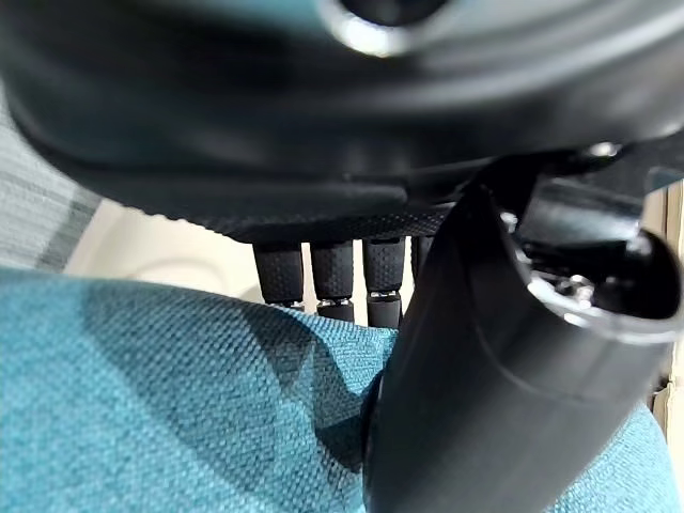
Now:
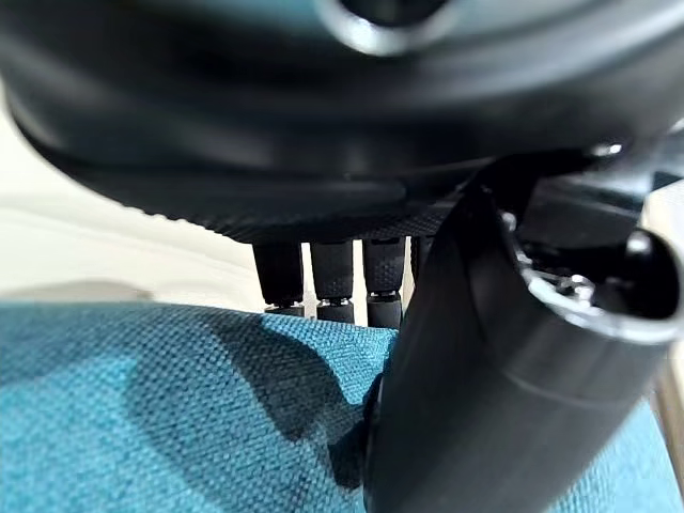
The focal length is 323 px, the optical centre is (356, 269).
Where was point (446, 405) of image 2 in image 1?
on the gripper
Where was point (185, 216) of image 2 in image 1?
on the gripper
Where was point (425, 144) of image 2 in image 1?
on the gripper
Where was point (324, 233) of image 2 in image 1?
on the gripper
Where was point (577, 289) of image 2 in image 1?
on the gripper
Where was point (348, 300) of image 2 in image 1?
on the gripper
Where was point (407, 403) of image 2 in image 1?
on the gripper
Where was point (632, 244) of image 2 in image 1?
on the gripper
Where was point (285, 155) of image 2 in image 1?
on the gripper
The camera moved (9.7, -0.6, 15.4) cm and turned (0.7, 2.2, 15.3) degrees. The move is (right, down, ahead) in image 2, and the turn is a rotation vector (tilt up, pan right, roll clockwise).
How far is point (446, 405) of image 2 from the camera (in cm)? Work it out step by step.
Match in image 1: it moves with the camera, so can't triangulate
Depth: about 5.5 cm
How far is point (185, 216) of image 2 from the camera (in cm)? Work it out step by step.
Match in image 1: it moves with the camera, so can't triangulate
Depth: about 7.3 cm
